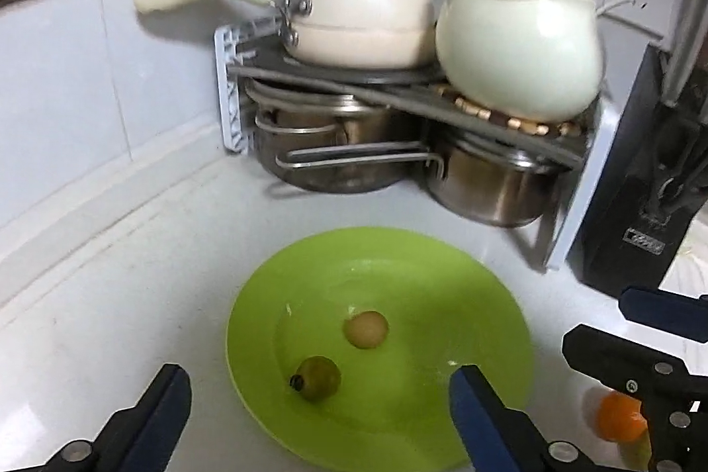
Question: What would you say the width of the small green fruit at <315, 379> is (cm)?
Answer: about 2.7 centimetres

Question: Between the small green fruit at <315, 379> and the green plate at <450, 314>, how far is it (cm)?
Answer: about 12.8 centimetres

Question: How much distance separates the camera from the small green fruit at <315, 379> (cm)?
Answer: about 23.8 centimetres

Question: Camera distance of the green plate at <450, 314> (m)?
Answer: about 0.305 metres

